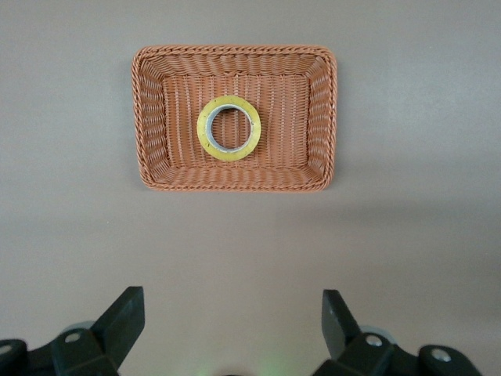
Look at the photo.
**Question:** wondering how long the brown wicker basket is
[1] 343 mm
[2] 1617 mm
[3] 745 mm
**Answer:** [1]

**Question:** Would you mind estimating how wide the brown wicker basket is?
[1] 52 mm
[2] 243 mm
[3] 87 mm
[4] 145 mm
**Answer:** [2]

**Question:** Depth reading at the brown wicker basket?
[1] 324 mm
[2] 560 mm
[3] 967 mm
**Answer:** [2]

